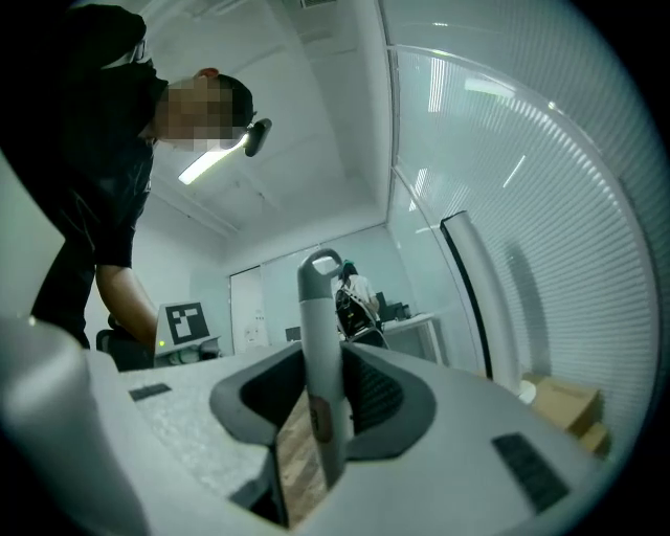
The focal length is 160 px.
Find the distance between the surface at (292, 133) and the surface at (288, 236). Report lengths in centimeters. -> Roughly 167.0 cm.
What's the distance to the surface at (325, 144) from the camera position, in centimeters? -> Roughly 211.2 cm.
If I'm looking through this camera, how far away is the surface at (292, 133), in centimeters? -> Roughly 183.4 cm.
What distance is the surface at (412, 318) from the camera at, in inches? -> Roughly 67.9 in.
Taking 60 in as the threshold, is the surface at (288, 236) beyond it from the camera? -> Yep.
